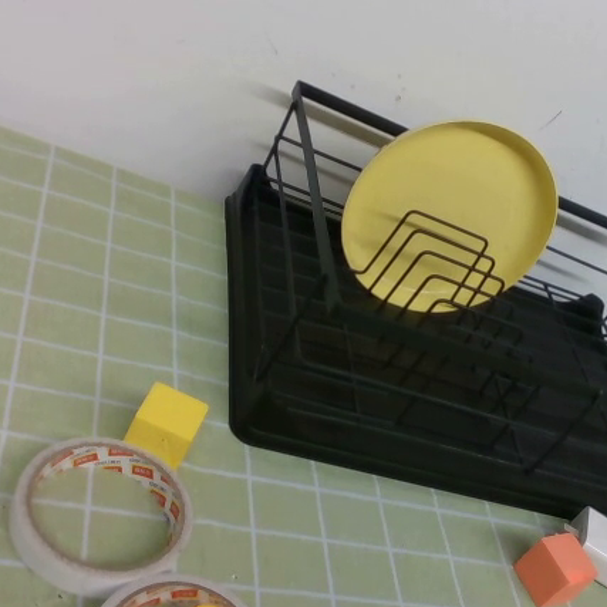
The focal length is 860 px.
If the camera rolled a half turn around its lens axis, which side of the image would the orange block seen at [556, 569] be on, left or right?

left

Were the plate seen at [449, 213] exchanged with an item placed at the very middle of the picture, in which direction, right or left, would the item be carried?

right

